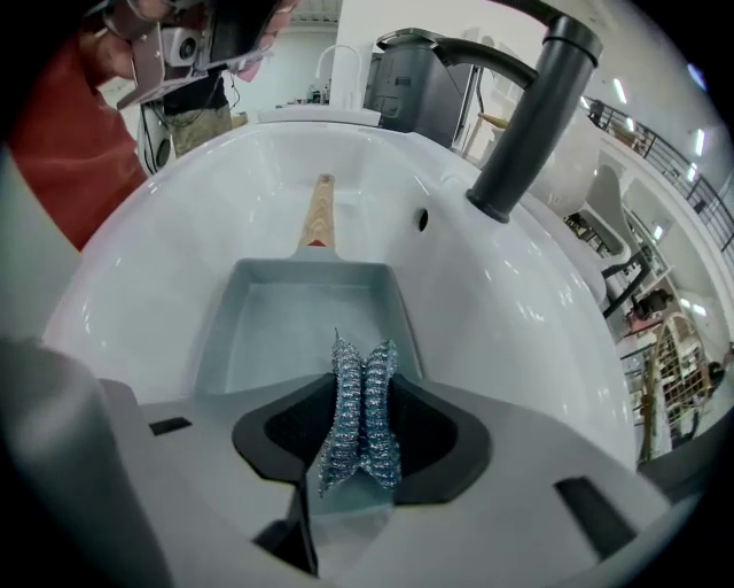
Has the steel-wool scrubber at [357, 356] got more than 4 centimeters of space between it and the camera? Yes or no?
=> Yes.
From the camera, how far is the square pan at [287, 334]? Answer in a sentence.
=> The square pan at [287, 334] lies at roughly 15.3 centimeters from the camera.
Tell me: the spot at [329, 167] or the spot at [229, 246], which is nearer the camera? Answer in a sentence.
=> Comparing how far the spot at [329, 167] and the spot at [229, 246] are from the camera, the nearer is the spot at [229, 246].
